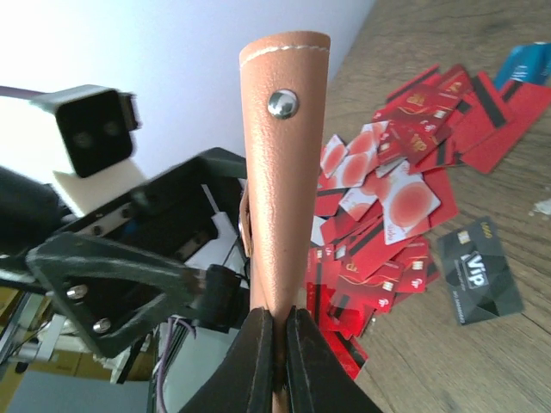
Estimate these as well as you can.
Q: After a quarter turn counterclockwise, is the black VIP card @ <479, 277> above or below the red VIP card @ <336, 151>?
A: Above.
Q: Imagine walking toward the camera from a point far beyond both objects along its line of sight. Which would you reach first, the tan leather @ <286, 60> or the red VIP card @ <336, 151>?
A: The red VIP card.
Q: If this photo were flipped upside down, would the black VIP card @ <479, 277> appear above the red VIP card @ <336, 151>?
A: Yes.
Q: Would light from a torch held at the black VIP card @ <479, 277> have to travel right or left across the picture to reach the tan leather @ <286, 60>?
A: Left.
